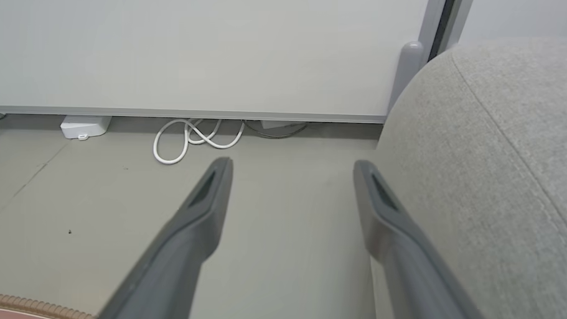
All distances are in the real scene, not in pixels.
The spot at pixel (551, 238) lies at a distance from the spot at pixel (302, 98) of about 541 mm.
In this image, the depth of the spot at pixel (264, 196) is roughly 595 mm.
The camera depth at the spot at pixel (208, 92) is 644 mm.
